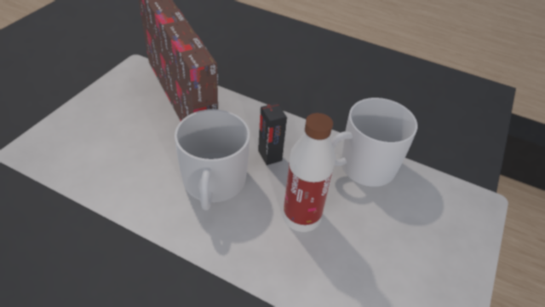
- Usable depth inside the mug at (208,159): 3.1 inches
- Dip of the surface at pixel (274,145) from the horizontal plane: 90 deg
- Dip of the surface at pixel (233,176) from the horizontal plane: 88 deg
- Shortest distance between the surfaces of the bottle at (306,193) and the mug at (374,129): 2.0 inches
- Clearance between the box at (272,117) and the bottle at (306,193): 2.9 inches
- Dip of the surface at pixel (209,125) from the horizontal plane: 89 deg
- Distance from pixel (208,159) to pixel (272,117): 4.8 inches
